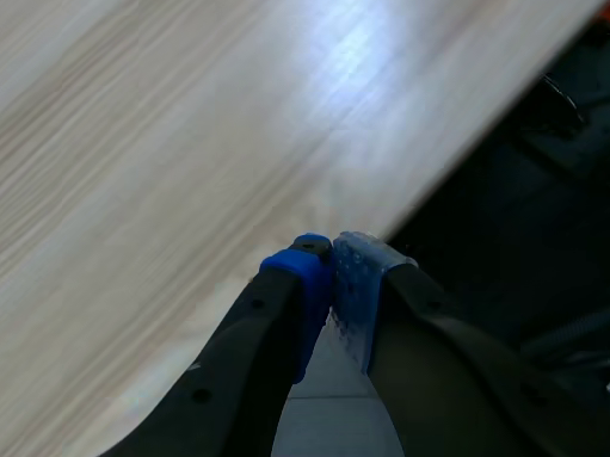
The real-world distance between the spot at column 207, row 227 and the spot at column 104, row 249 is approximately 5.2 centimeters.
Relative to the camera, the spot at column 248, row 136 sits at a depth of 22.1 centimeters.
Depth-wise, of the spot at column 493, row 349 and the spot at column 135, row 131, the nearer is the spot at column 493, row 349.
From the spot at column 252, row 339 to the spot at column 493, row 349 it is 3.8 centimeters.
